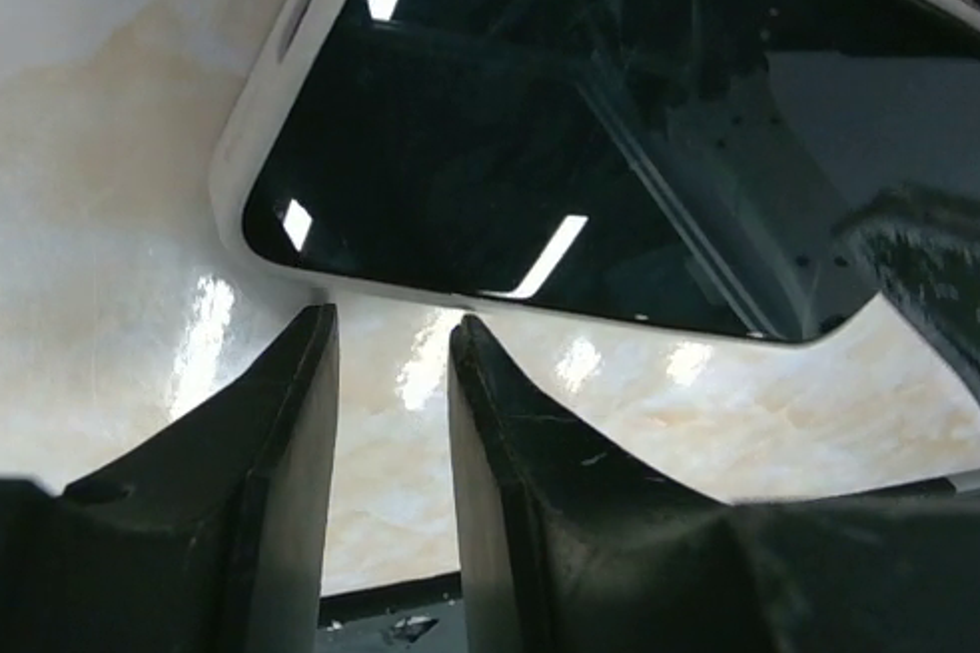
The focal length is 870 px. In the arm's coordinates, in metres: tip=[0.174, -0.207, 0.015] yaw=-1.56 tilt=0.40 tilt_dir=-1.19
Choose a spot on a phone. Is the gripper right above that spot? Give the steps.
Phone: at (603, 74)
Where the gripper would land: (369, 303)
Gap right in the image ≈ 0.030 m
Gap up in the image ≈ 0.049 m
Image right, in the arm's axes = (cos(yaw), sin(yaw)) = (cos(-1.56), sin(-1.56)) = (0.011, -1.000)
Image up, in the arm's axes = (-sin(yaw), cos(yaw)) = (1.000, 0.011)
Move = gap right × image right + gap up × image up = 0.030 × (0.011, -1.000) + 0.049 × (1.000, 0.011) = (0.049, -0.029) m
Goal = tip + move = (0.174, -0.207) + (0.049, -0.029) = (0.223, -0.236) m
Distance to move = √(0.049² + (-0.029)²) = 0.057 m
Lined up (within 0.02 m)? 0.057 ≥ 0.02, so no
